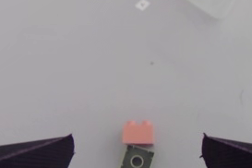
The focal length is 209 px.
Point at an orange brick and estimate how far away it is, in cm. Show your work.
Position in the image: (140, 130)
Endpoints: (122, 133), (153, 133)
Span in pixels = 153 - 122 = 31 px
Physical span ≈ 3.1 cm
Distance from the camera = focal length * physical span / span in pixels = 209 * 3.1 / 31 = 20.9 cm
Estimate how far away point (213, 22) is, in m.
0.276
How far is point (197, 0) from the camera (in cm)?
28.4
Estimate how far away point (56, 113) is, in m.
0.251
